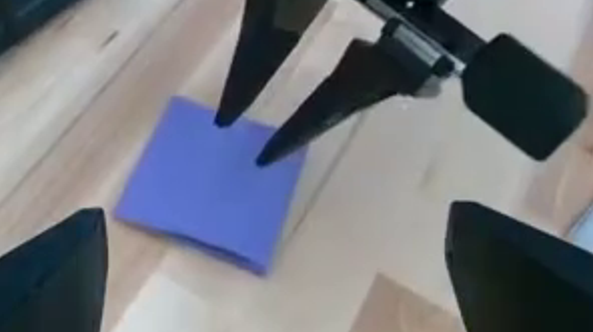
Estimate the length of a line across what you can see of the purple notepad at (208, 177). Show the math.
Real size: about 7.7 cm
Endpoints: (143, 152), (290, 210)
Size in pixels = sqrt((290 - 143)^2 + (210 - 152)^2) = 158 px
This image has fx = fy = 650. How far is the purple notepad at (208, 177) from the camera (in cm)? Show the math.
Depth = focal length * real size / size in pixels = 650 * 7.7 / 158 = 31.7 cm
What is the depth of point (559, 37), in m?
0.41
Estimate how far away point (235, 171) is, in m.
0.32
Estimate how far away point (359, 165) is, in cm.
33.7
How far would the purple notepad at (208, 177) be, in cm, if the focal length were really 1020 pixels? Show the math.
Depth = focal length * real size / size in pixels = 1020 * 7.7 / 158 = 49.7 cm
